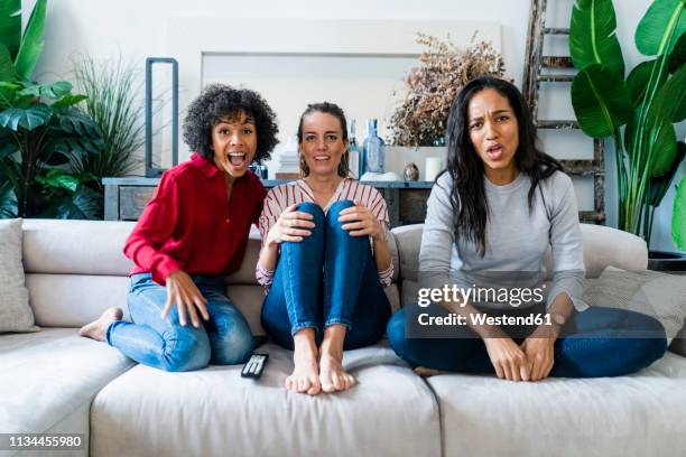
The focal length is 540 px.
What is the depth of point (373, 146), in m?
2.632
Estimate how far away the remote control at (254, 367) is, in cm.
122.9
